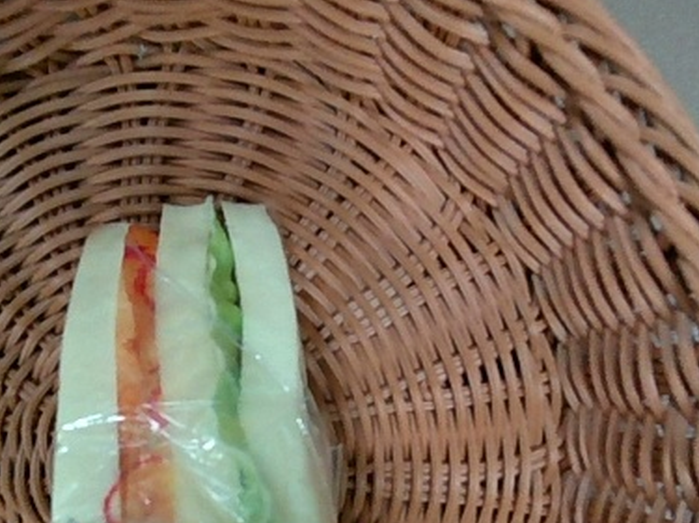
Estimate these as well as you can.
From the surface at 597,155, how far is the surface at 658,274? (Unit: mm) Roughly is fine. Digits only.
Answer:
28
What's the camera depth reading for the surface at 457,453? (Unit: mm) Roughly is fine. Digits only.
Answer:
190
nearer the camera? the round reddish-brown wicker basket at 561,259 or the surface at 66,477
Answer:
surface at 66,477
